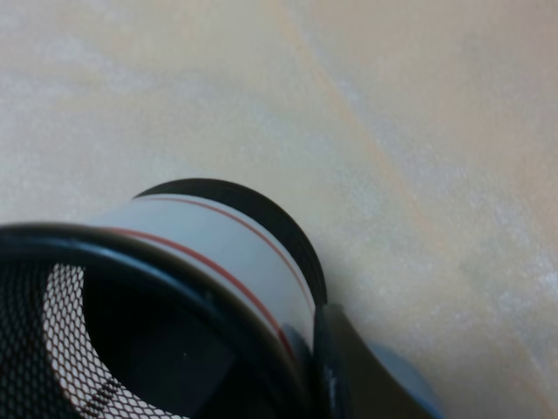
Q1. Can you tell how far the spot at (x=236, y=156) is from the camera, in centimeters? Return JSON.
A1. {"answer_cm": 26.7}

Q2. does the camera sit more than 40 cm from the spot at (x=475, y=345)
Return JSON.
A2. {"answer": false}

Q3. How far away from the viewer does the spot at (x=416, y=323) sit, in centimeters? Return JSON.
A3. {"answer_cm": 27.2}

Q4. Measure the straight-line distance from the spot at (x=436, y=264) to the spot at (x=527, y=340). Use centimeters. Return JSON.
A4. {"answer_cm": 5.9}

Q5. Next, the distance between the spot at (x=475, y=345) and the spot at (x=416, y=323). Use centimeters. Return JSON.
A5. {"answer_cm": 3.1}

